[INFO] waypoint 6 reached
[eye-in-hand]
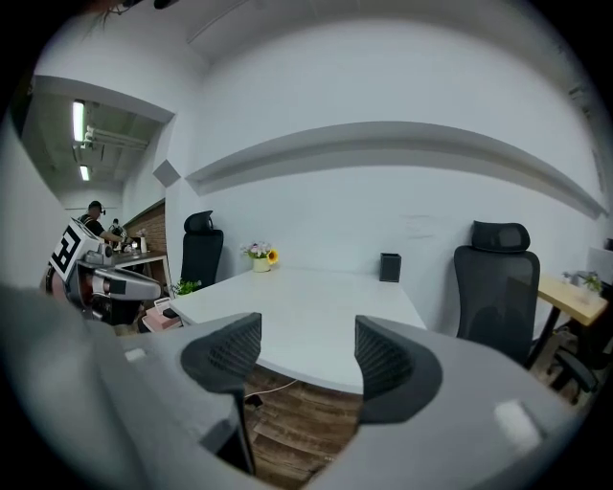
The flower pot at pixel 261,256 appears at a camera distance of 76.3 cm.
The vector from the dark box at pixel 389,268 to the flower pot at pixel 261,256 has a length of 63.7 cm.
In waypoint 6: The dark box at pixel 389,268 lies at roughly 57.4 cm from the camera.
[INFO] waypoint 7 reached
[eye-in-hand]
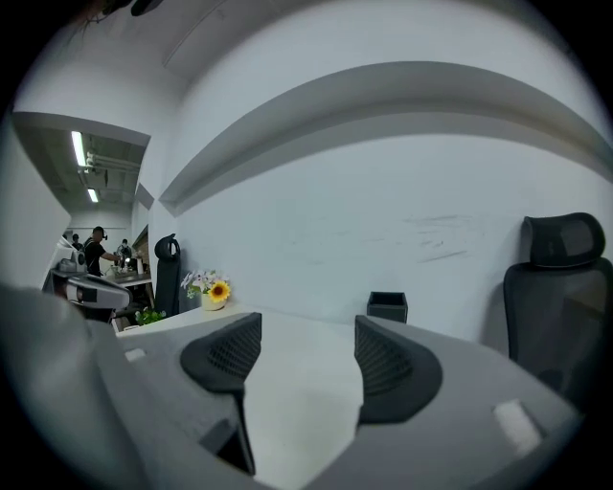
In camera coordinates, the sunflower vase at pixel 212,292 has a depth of 50.5 cm.
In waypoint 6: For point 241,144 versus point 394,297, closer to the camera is point 394,297.
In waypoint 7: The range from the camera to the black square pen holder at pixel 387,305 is 26.7 cm.
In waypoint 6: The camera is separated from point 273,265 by 90.2 cm.
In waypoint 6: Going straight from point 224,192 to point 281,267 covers 72.7 cm.
